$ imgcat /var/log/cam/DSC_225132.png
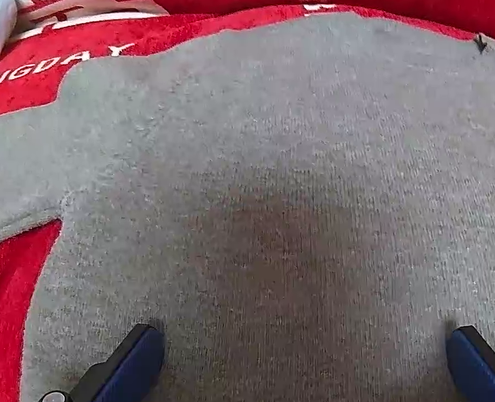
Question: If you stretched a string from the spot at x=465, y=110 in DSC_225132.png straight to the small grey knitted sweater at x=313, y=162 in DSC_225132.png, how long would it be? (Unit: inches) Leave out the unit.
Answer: 4.2

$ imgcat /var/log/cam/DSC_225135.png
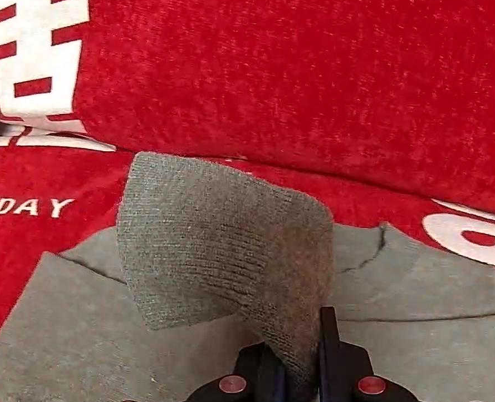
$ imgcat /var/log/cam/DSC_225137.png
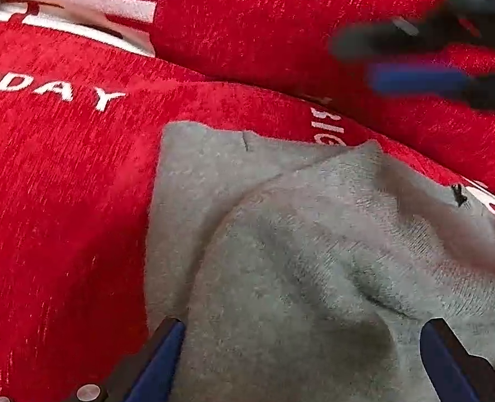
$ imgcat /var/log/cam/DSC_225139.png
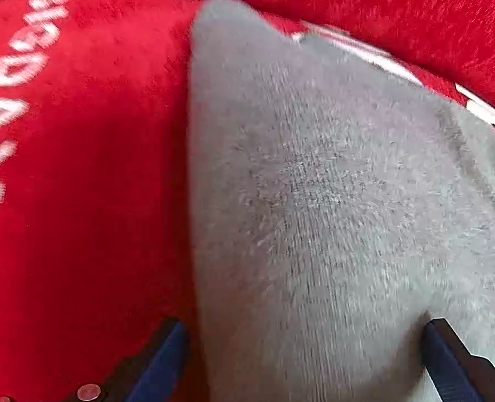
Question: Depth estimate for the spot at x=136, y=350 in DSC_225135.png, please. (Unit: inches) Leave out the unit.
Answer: 8.5

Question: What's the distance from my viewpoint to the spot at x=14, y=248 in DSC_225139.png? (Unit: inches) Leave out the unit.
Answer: 5.3

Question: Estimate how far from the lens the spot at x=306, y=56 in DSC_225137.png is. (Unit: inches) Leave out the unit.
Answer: 11.7

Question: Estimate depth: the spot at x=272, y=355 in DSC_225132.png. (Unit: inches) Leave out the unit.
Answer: 4.1

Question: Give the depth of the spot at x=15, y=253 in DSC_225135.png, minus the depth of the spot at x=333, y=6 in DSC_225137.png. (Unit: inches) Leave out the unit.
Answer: 1.7

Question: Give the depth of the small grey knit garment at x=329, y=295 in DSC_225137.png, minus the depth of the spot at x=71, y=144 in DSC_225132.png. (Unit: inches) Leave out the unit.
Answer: -2.6

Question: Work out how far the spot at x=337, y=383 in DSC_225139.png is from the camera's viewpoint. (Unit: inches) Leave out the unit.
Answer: 3.5

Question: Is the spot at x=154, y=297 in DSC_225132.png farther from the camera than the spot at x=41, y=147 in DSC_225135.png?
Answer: no

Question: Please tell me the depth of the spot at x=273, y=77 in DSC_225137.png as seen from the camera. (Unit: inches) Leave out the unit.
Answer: 12.7

